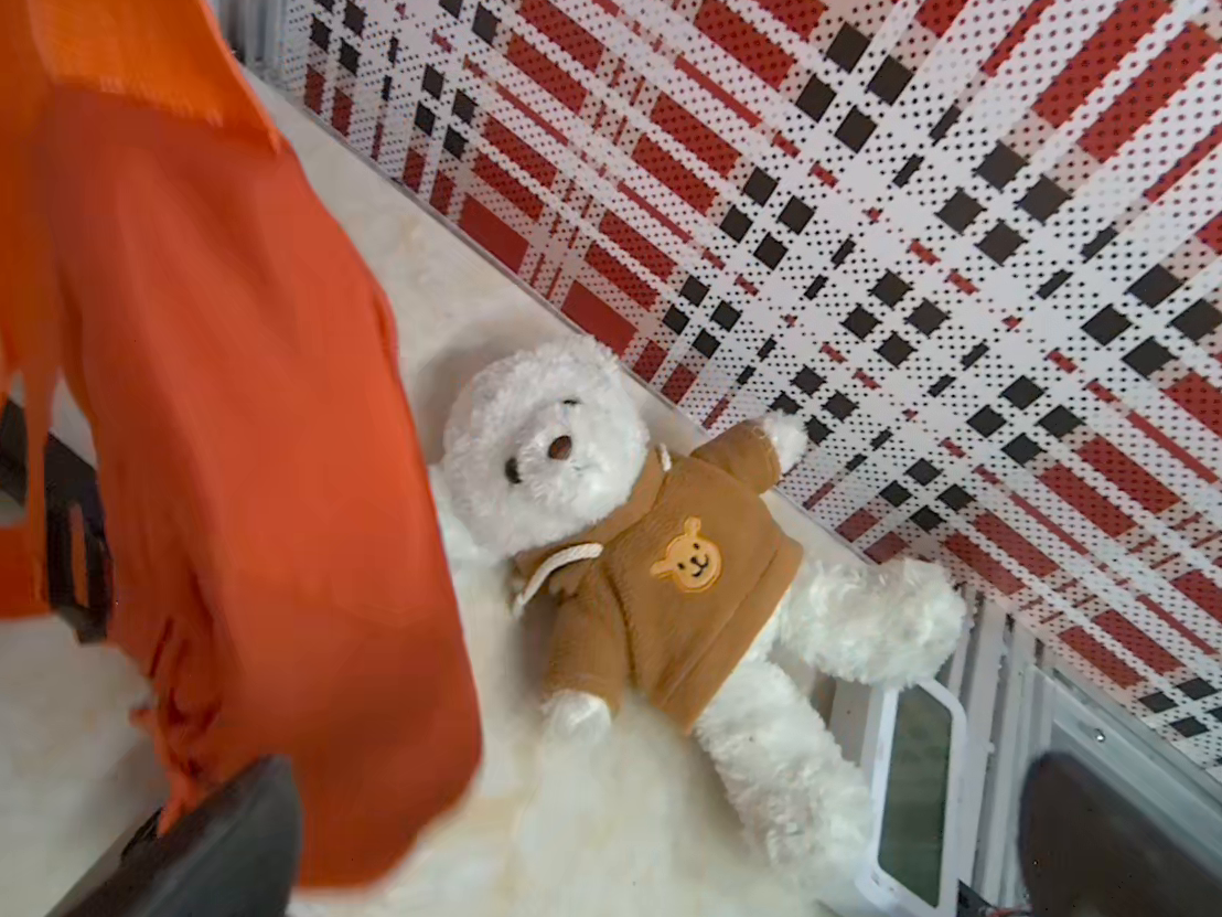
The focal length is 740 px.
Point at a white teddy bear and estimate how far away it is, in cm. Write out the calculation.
Position in the image: (664, 560)
Endpoints: (596, 735), (792, 417)
Span in pixels = √((792 − 596)² + (735 − 417)²) = 374 px
True span ≈ 20.2 cm
Depth = focal length × true span ÷ span in pixels = 740 × 20.2 ÷ 374 = 40.0 cm
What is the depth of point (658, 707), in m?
0.398
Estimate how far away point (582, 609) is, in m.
0.394
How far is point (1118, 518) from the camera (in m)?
0.516
